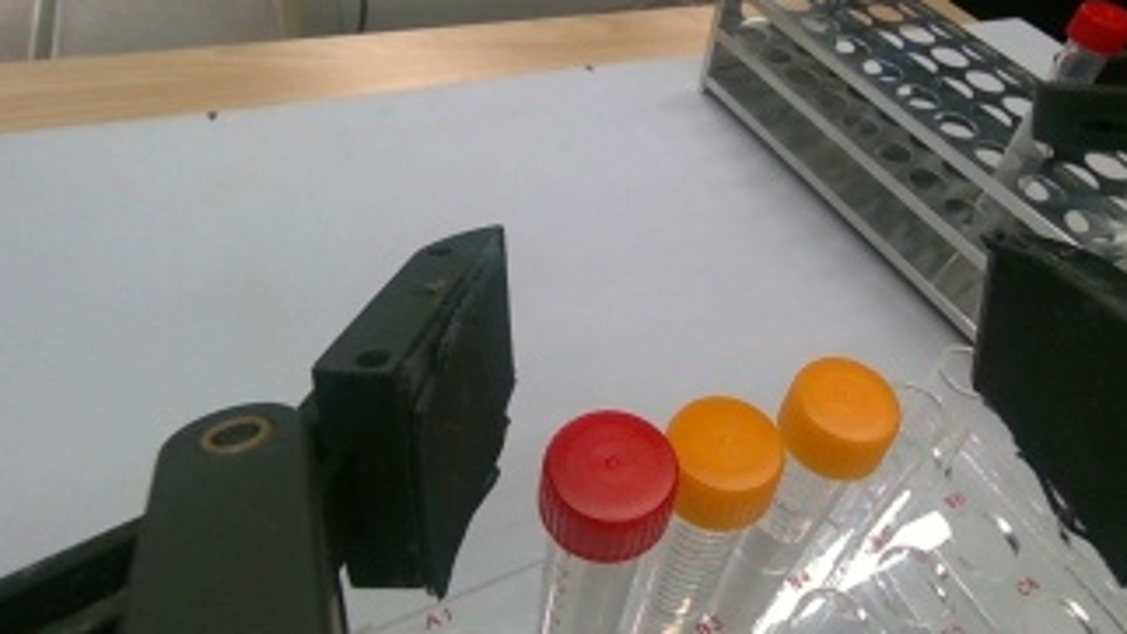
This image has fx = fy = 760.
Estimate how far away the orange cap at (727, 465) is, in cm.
12.6
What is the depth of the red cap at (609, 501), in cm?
11.1
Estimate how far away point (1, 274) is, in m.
0.274
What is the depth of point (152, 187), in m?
0.319
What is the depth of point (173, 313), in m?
0.274
